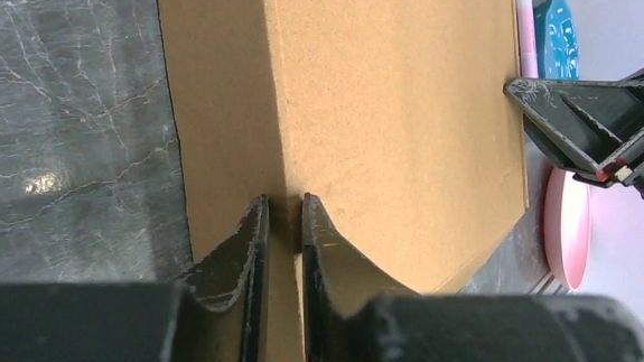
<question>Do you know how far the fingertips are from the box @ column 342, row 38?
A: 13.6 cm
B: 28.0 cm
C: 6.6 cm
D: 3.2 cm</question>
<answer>C</answer>
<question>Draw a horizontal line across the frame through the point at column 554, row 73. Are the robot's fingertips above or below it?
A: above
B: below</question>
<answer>B</answer>
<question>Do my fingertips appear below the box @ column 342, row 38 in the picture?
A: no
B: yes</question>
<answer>B</answer>
